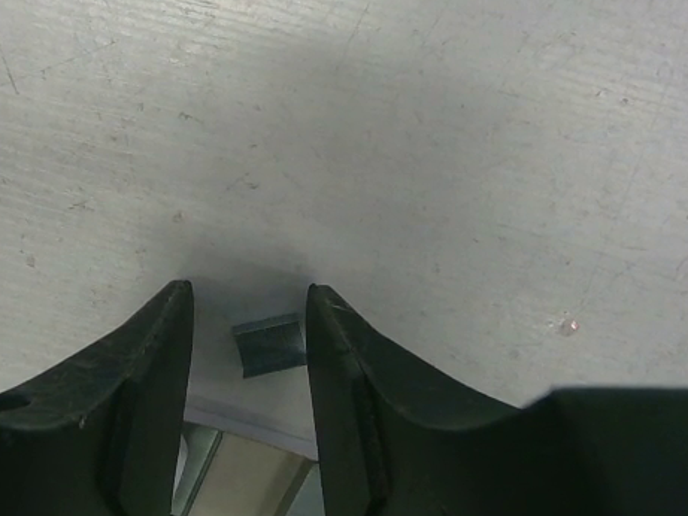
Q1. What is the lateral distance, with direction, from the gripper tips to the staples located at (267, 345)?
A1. right 0.5 cm

